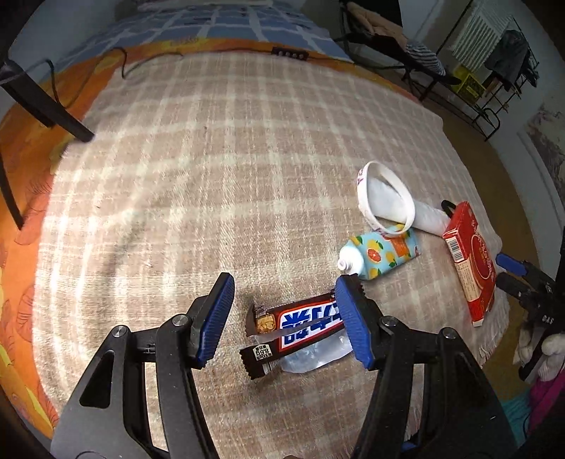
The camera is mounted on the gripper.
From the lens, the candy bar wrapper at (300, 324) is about 4.5 inches away.
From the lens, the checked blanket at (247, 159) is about 7.0 inches away.
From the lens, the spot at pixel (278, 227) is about 6.2 inches away.
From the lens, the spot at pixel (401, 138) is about 10.7 inches away.
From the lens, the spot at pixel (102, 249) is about 4.5 inches away.
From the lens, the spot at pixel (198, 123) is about 7.1 inches away.
